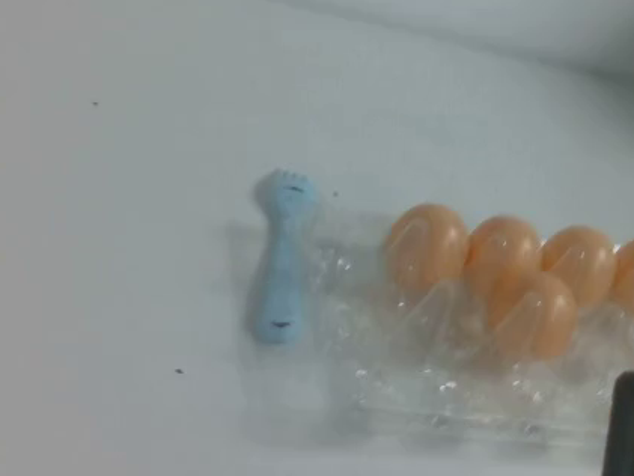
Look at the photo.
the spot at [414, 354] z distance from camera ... 471 millimetres
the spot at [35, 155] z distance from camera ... 516 millimetres
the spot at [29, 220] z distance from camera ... 472 millimetres
